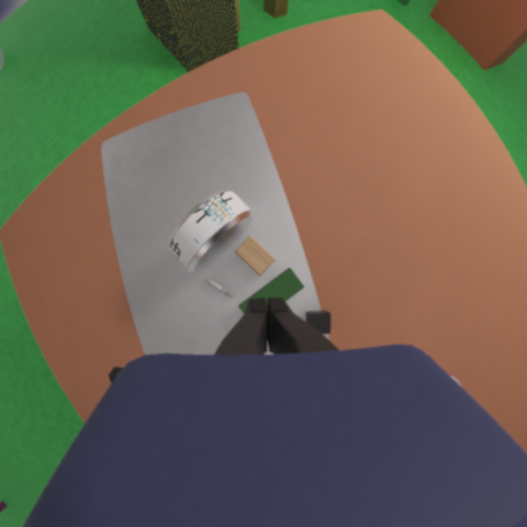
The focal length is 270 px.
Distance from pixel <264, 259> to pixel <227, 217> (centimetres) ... 6.8
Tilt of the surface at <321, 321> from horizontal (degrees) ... 0
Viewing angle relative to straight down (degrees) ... 3
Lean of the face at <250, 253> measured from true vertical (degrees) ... 90
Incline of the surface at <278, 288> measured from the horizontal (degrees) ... 0
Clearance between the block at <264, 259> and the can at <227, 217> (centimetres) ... 0.9
